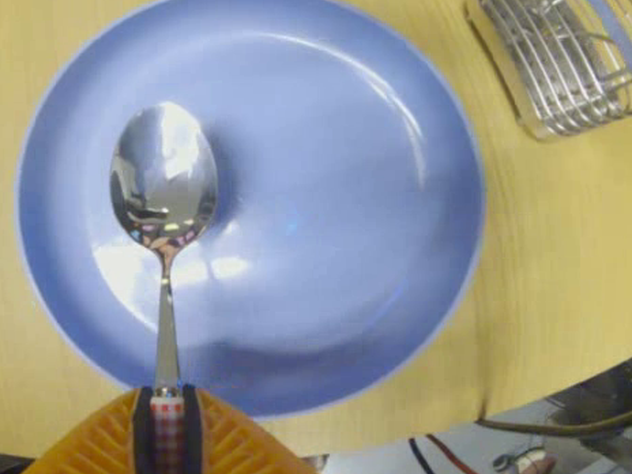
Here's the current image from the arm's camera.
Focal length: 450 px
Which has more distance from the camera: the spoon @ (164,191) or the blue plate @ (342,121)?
blue plate
